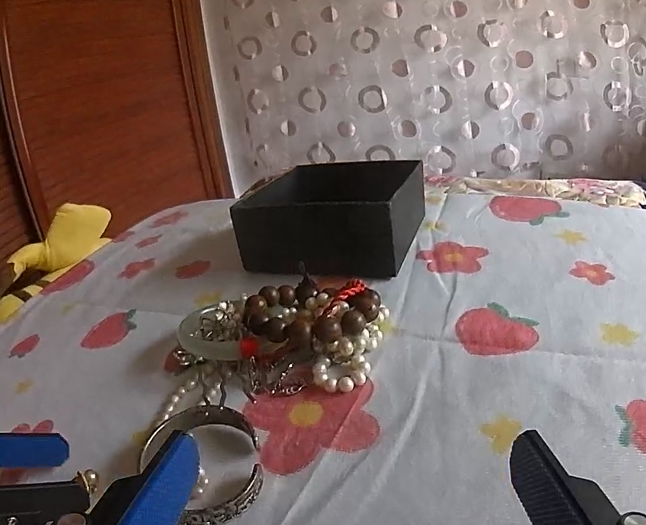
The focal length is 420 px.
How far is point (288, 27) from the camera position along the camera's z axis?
203.3cm

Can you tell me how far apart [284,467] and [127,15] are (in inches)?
52.44

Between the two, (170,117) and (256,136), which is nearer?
(170,117)

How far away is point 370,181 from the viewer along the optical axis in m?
0.393

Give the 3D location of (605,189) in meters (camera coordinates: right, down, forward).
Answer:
(0.891, -0.268, 1.131)

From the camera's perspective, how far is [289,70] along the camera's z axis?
7.043 feet

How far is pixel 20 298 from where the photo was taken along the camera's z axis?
23.99 inches

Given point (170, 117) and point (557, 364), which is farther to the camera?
point (170, 117)

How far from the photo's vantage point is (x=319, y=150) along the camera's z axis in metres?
2.309

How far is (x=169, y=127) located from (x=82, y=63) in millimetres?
405

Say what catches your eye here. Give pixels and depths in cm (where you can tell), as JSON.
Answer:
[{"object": "cuff", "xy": [213, 478], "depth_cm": 16.5}, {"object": "wooden wardrobe", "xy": [14, 66]}]

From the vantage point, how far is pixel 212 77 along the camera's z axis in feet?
7.505

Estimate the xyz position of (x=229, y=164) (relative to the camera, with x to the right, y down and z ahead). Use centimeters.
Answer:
(-57.1, -60.9, 251.9)

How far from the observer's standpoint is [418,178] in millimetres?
357

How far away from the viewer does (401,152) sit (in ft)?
7.108

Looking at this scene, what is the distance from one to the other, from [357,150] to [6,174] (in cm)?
177.7

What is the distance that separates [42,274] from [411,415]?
80.5 centimetres

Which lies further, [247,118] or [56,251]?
[247,118]
